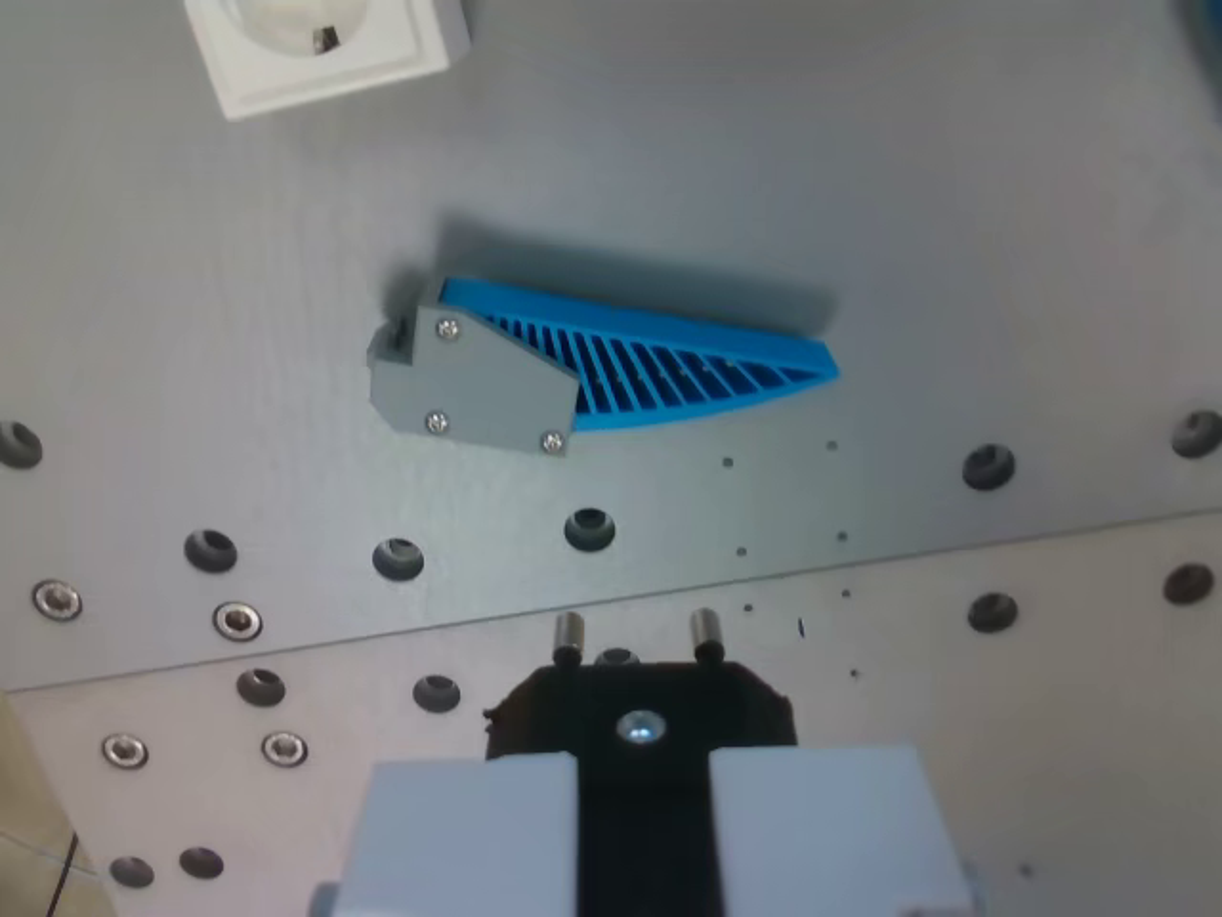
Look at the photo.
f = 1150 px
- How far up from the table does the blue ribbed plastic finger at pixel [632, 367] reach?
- 3 cm
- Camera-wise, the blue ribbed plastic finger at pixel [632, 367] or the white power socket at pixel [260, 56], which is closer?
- the white power socket
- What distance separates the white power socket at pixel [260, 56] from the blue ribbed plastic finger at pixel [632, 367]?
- 14 cm
